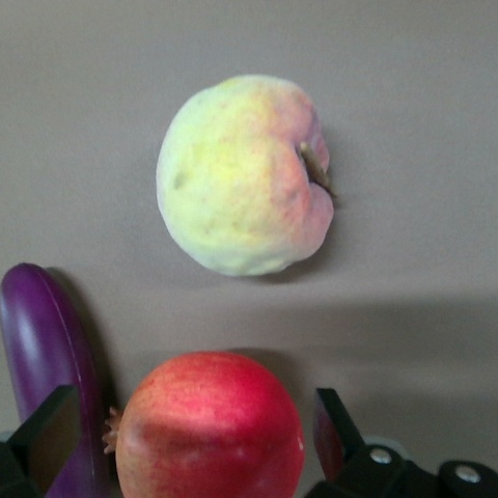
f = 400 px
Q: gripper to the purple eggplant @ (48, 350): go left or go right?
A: Left.
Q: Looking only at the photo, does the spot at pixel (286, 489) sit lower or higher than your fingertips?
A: The spot at pixel (286, 489) is lower in the photo.
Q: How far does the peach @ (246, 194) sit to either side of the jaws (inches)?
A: It's 0.7 inches right.
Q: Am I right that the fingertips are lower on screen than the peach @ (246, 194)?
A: Yes.
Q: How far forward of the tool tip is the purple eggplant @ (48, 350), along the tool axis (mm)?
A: Approx. 36 millimetres.
